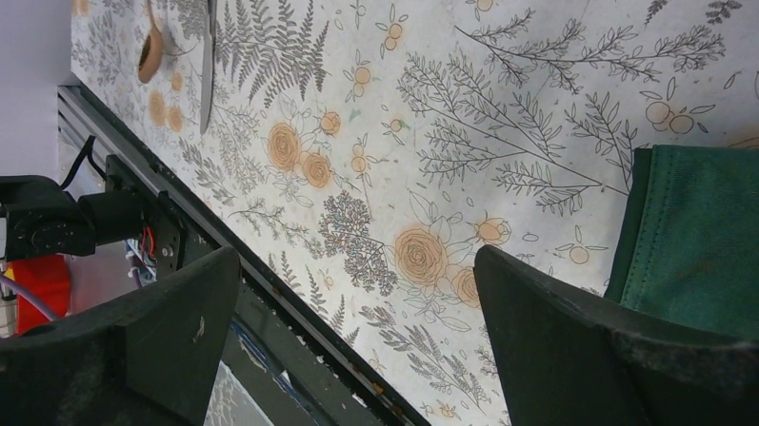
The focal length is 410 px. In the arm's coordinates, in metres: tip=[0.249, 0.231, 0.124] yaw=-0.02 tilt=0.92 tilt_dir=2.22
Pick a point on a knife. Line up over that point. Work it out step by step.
Knife: pixel (208, 74)
Going straight down, the gripper lands at: (488, 202)
Gap right in the picture ≈ -0.279 m
Gap up in the picture ≈ 0.091 m
Picture right, in the arm's axes = (cos(yaw), sin(yaw)) = (cos(-0.02), sin(-0.02)) = (1.000, -0.020)
Picture up, in the arm's axes = (-sin(yaw), cos(yaw)) = (0.020, 1.000)
Move = gap right · picture right + gap up · picture up = -0.279 · (1.000, -0.020) + 0.091 · (0.020, 1.000) = (-0.277, 0.097) m
Goal = tip + move = (0.249, 0.231) + (-0.277, 0.097) = (-0.028, 0.328) m
Length of the move = √((-0.277)² + 0.097²) = 0.293 m
Lined up to begin with (within 0.02 m)? 0.293 ≥ 0.02, so no
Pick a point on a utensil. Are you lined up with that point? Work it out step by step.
Utensil: pixel (154, 45)
Going straight down, the gripper lands at: (488, 202)
Gap right in the picture ≈ -0.351 m
Gap up in the picture ≈ 0.125 m
Picture right, in the arm's axes = (cos(yaw), sin(yaw)) = (cos(-0.02), sin(-0.02)) = (1.000, -0.020)
Picture up, in the arm's axes = (-sin(yaw), cos(yaw)) = (0.020, 1.000)
Move = gap right · picture right + gap up · picture up = -0.351 · (1.000, -0.020) + 0.125 · (0.020, 1.000) = (-0.348, 0.132) m
Goal = tip + move = (0.249, 0.231) + (-0.348, 0.132) = (-0.099, 0.363) m
Length of the move = √((-0.348)² + 0.132²) = 0.372 m
Lined up (within 0.02 m)? 0.372 ≥ 0.02, so no
